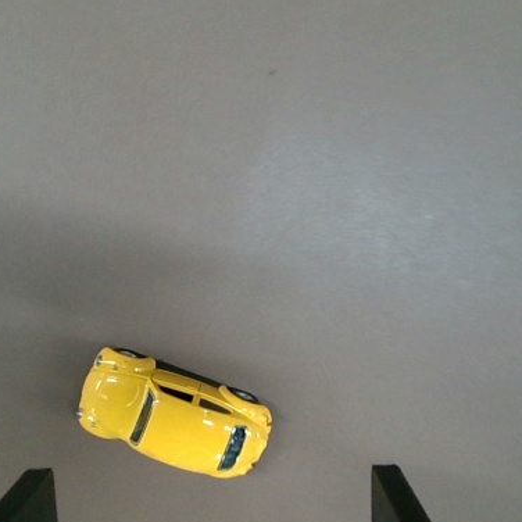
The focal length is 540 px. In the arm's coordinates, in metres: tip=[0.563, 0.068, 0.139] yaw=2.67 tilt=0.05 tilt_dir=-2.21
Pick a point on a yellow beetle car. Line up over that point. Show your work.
Yellow beetle car: at (186, 421)
Going straight down, the gripper lands at: (227, 367)
Gap right in the image ≈ -0.019 m
Gap up in the image ≈ -0.018 m
Image right, in the arm's axes = (cos(yaw), sin(yaw)) = (cos(2.67), sin(2.67)) = (-0.891, 0.454)
Image up, in the arm's axes = (-sin(yaw), cos(yaw)) = (-0.454, -0.891)
Move = gap right * image right + gap up * image up = -0.019 * (-0.891, 0.454) + (-0.018) * (-0.454, -0.891) = (0.025, 0.007) m
Goal = tip + move = (0.563, 0.068) + (0.025, 0.007) = (0.588, 0.075) m
Distance to move = sqrt(0.025^2 + 0.007^2) = 0.026 m
Already lined up (within 0.02 m)? 0.026 >= 0.02, so no
